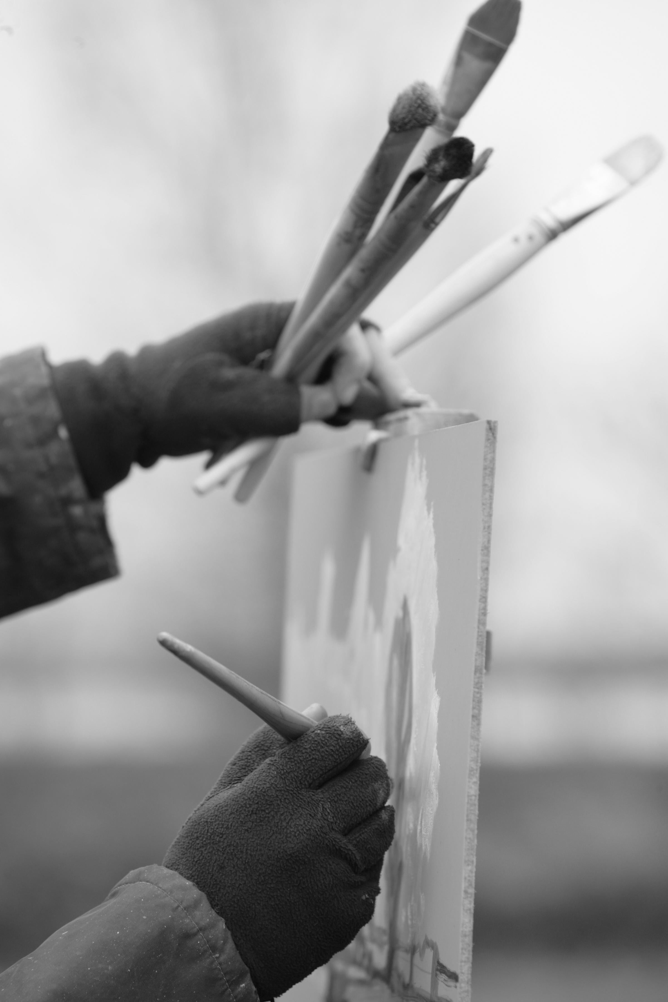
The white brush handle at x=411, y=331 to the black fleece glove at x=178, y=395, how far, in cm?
14.3
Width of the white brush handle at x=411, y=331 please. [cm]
1.3
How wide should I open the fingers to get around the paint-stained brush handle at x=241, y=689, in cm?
0.8
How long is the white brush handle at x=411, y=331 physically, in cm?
23.1
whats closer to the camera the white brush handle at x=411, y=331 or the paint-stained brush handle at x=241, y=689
paint-stained brush handle
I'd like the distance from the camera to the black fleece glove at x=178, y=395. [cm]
83.1
